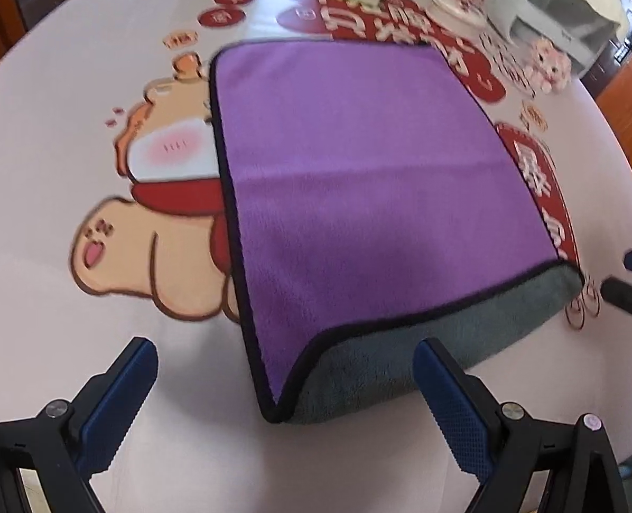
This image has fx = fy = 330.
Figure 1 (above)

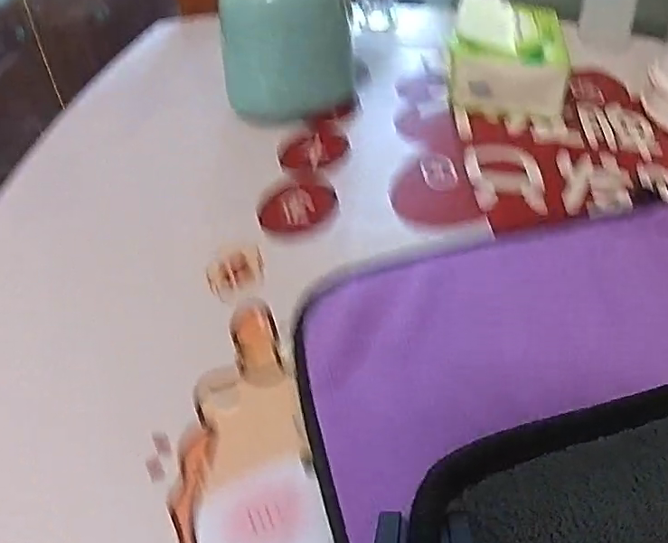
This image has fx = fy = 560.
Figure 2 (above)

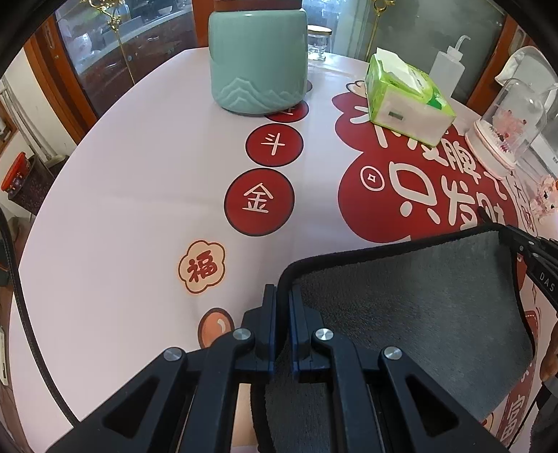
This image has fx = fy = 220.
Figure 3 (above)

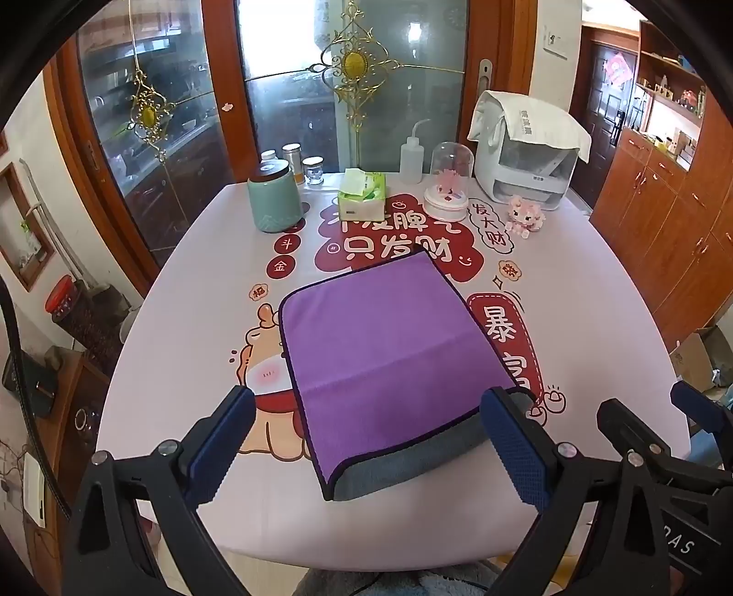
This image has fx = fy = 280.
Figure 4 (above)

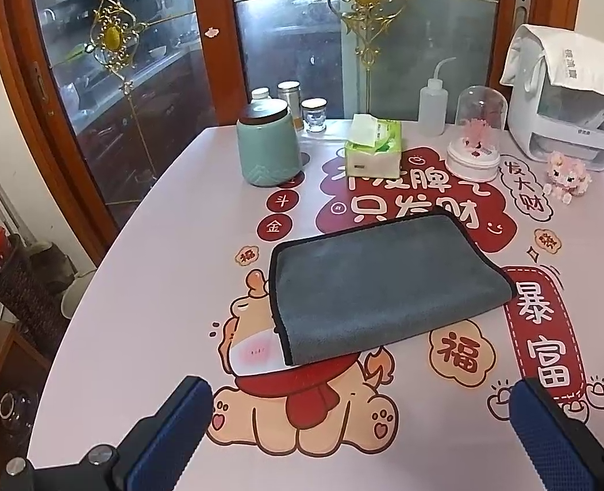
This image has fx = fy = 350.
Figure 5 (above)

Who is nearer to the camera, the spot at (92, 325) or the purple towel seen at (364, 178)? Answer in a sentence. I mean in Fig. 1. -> The spot at (92, 325) sits closer.
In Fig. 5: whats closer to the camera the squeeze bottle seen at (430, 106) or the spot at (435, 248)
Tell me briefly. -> Looks like the spot at (435, 248).
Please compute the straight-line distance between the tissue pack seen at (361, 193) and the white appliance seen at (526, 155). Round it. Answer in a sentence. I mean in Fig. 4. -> They're about 44 cm apart.
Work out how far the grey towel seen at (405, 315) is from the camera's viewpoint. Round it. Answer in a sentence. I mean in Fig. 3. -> The depth is 13 cm.
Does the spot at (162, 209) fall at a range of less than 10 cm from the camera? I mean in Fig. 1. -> Nope.
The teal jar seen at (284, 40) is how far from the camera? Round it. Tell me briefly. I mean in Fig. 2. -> Depth: 42 cm.
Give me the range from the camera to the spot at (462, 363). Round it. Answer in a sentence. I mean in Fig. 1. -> Its depth is about 18 cm.
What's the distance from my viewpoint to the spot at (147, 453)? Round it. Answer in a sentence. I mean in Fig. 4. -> It's about 29 cm away.
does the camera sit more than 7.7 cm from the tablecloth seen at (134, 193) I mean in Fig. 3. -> Yep.
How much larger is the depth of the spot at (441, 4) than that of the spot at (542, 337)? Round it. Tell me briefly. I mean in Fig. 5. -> Roughly 27 cm farther from the camera.
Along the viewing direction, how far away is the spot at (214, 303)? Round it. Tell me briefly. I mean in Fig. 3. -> 14 cm, roughly.
